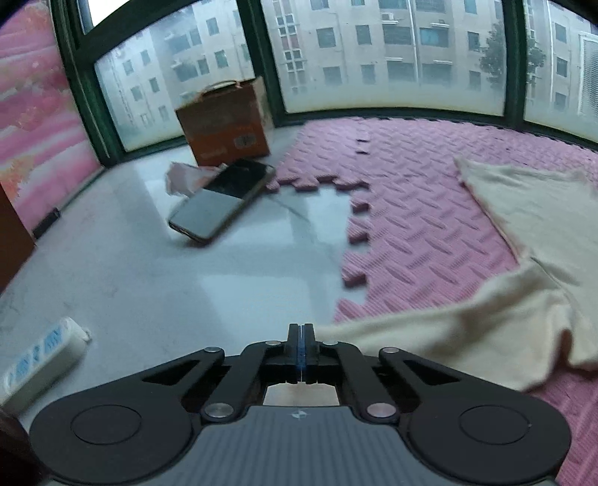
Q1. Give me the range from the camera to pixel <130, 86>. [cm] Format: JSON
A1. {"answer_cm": 61.7}

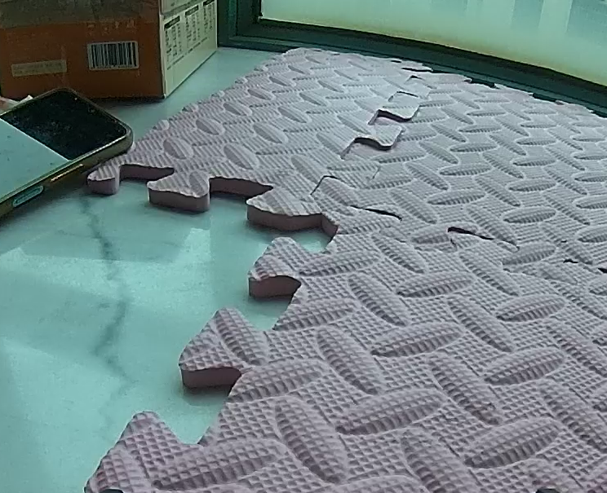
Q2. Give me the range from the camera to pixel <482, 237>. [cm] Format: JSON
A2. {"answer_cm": 27.6}

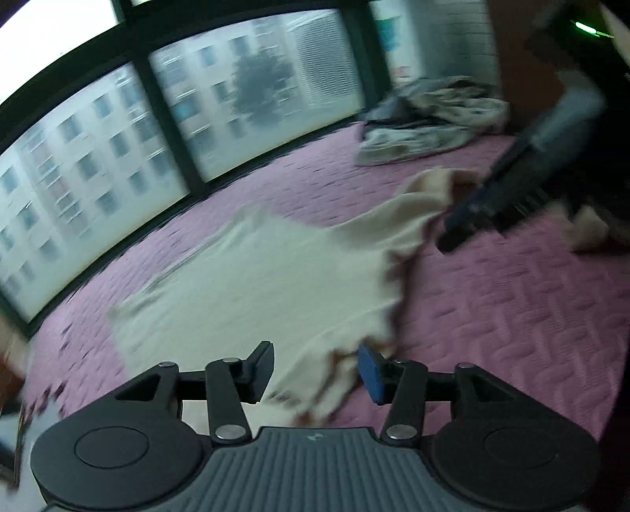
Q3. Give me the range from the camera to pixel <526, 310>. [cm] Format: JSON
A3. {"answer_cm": 18.8}

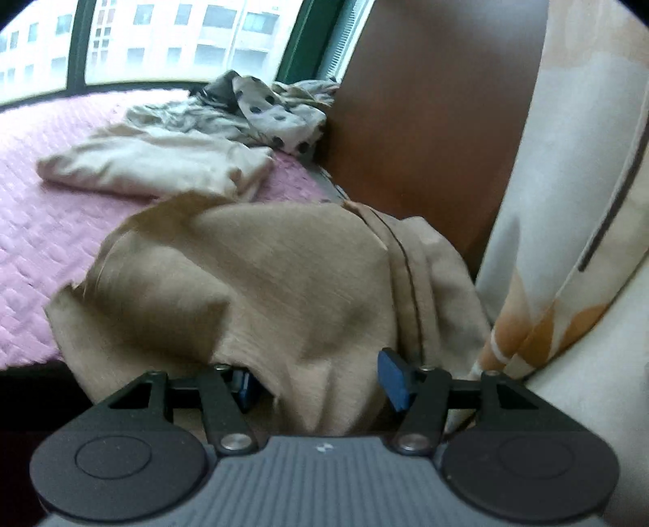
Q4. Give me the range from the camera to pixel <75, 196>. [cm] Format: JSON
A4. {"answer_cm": 23.4}

